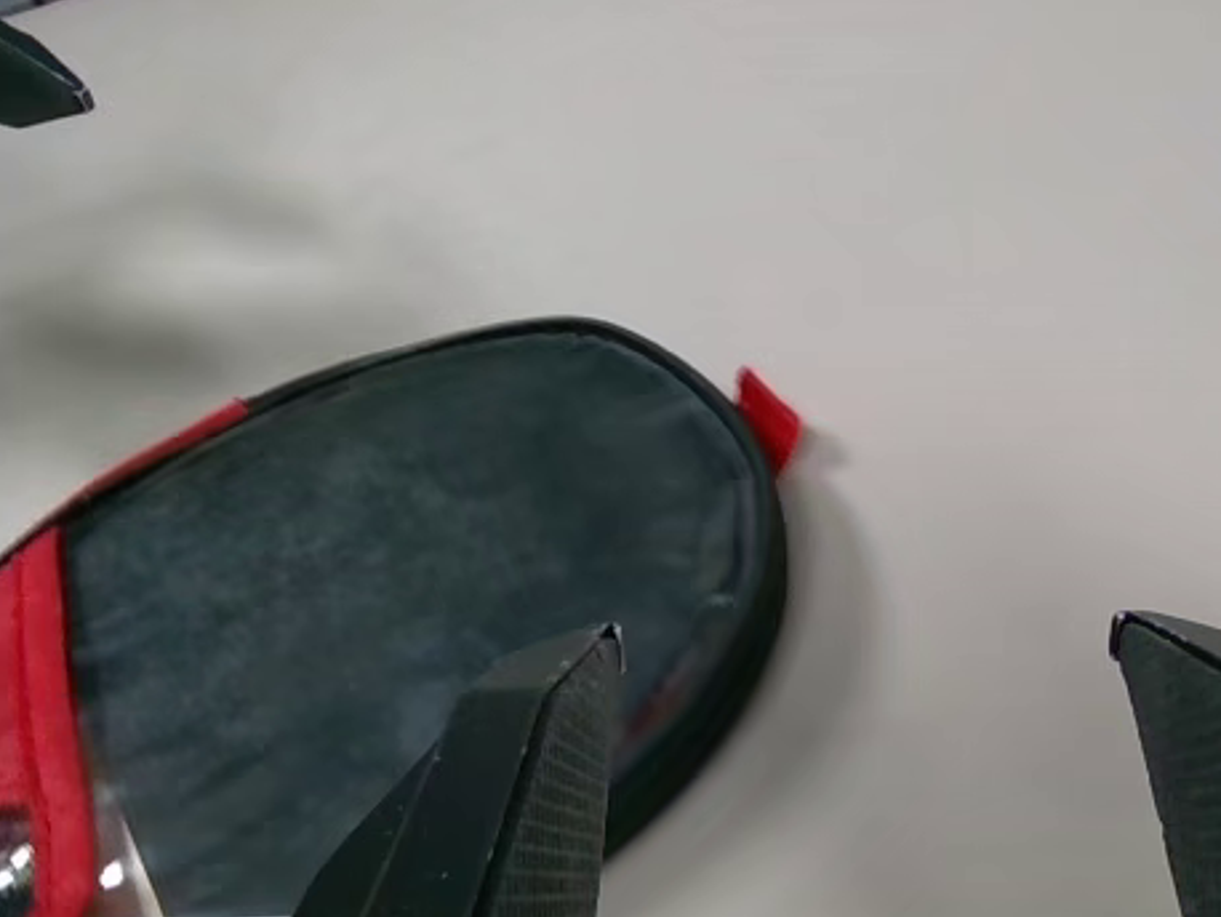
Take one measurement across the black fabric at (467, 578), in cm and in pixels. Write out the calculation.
Real size ≈ 15.4 cm
Edge pixels: (84, 740), (750, 460)
Size in pixels = √((750 − 84)² + (740 − 460)²) = 722 px
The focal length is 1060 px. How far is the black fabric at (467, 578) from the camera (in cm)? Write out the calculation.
Distance from the camera = focal length × real size / size in pixels = 1060 × 15.4 / 722 = 22.6 cm
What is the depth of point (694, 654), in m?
0.21
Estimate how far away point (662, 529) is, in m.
0.23
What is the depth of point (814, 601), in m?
0.23
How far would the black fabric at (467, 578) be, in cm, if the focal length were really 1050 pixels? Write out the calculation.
Distance from the camera = focal length × real size / size in pixels = 1050 × 15.4 / 722 = 22.4 cm
